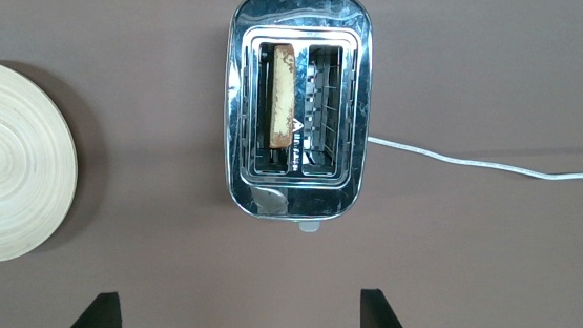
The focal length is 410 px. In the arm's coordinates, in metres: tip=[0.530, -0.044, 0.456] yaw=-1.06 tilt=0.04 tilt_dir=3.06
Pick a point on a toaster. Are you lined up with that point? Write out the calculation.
Toaster: at (299, 42)
Going straight down, the gripper lands at: (262, 162)
Offset right in the picture: about 0.041 m
Offset up in the picture: about 0.131 m
Picture right, in the arm's axes = (cos(yaw), sin(yaw)) = (cos(-1.06), sin(-1.06)) = (0.489, -0.872)
Picture up, in the arm's axes = (-sin(yaw), cos(yaw)) = (0.872, 0.489)
Move = offset right * picture right + offset up * picture up = 0.041 * (0.489, -0.872) + 0.131 * (0.872, 0.489) = (0.134, 0.028) m
Goal = tip + move = (0.530, -0.044) + (0.134, 0.028) = (0.664, -0.016) m
Length of the move = sqrt(0.134^2 + 0.028^2) = 0.137 m
Lined up (within 0.02 m)? 0.137 >= 0.02, so no
